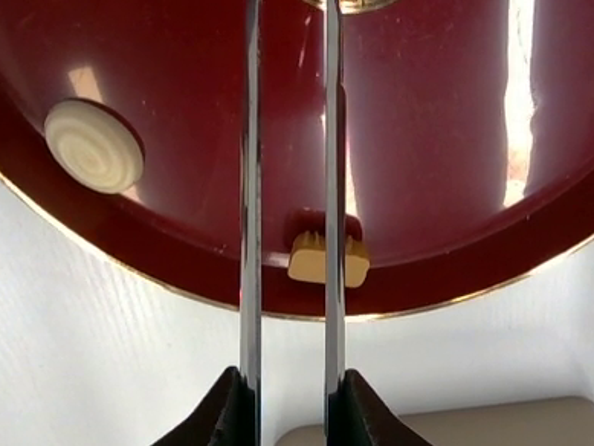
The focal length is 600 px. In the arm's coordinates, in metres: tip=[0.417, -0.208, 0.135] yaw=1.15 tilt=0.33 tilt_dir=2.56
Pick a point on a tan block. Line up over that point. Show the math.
Tan block: pixel (307, 260)
Spot straight below the gripper: (278, 203)
Error right in the image ≈ 0.011 m
Error up in the image ≈ -0.018 m
Image right, in the arm's axes = (cos(yaw), sin(yaw)) = (cos(1.15), sin(1.15)) = (0.408, 0.913)
Image up, in the arm's axes = (-sin(yaw), cos(yaw)) = (-0.913, 0.408)
Move = error right · image right + error up · image up = 0.011 · (0.408, 0.913) + (-0.018) · (-0.913, 0.408) = (0.021, 0.003) m
Goal = tip + move = (0.417, -0.208) + (0.021, 0.003) = (0.438, -0.205) m
Length of the move = √(0.021² + 0.003²) = 0.021 m
Already lined up (within 0.02 m)? 0.021 ≥ 0.02, so no
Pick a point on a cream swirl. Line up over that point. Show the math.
Cream swirl: pixel (93, 145)
Spot straight below the gripper: (278, 203)
Error right in the image ≈ -0.067 m
Error up in the image ≈ 0.029 m
Image right, in the arm's axes = (cos(yaw), sin(yaw)) = (cos(1.15), sin(1.15)) = (0.408, 0.913)
Image up, in the arm's axes = (-sin(yaw), cos(yaw)) = (-0.913, 0.408)
Move = error right · image right + error up · image up = -0.067 · (0.408, 0.913) + 0.029 · (-0.913, 0.408) = (-0.054, -0.049) m
Goal = tip + move = (0.417, -0.208) + (-0.054, -0.049) = (0.363, -0.257) m
Length of the move = √((-0.054)² + (-0.049)²) = 0.073 m
Already lined up (within 0.02 m)? 0.073 ≥ 0.02, so no
